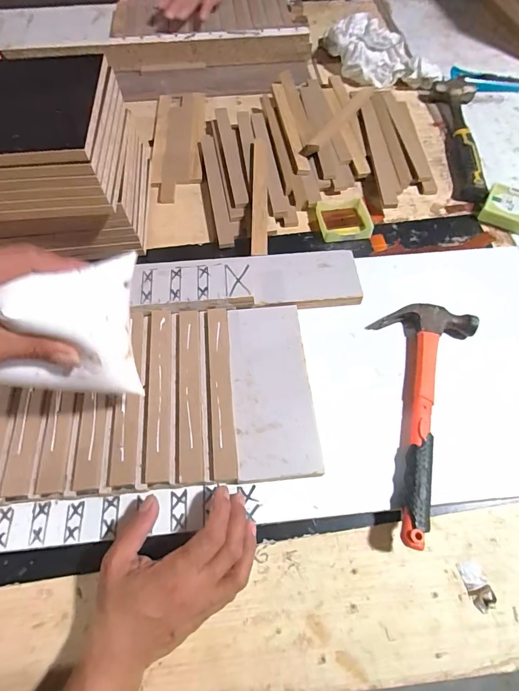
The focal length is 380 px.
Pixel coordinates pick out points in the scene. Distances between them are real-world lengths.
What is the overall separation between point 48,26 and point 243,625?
1.168 metres

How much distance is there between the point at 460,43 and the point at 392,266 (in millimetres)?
672

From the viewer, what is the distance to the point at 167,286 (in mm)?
429

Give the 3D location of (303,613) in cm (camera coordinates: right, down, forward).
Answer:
(3.8, 23.1, 33.0)

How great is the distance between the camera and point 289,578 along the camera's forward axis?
344mm

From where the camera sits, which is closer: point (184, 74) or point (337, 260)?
point (337, 260)

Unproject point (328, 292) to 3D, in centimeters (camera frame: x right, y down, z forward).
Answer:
(8.1, -6.1, 44.7)

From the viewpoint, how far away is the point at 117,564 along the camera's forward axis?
29.6 cm

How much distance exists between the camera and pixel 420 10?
846 mm

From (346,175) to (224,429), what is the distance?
44.9cm

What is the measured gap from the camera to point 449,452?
0.381m

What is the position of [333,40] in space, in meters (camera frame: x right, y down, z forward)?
(0.142, -0.584, 0.733)

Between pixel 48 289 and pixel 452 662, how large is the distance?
42.3 centimetres

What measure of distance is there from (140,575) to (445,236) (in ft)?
1.757

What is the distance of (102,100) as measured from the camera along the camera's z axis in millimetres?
439

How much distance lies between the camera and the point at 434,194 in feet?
1.890

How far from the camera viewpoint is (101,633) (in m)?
0.279

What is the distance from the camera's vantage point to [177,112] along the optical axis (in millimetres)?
679

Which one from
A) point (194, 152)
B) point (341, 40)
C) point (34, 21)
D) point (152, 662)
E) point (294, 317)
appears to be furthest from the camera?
point (34, 21)

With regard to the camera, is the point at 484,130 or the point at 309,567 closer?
the point at 309,567

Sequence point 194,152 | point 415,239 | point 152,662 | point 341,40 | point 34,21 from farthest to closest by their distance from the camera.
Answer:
point 34,21, point 341,40, point 194,152, point 415,239, point 152,662

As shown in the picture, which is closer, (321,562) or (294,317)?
(321,562)

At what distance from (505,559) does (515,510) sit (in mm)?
47
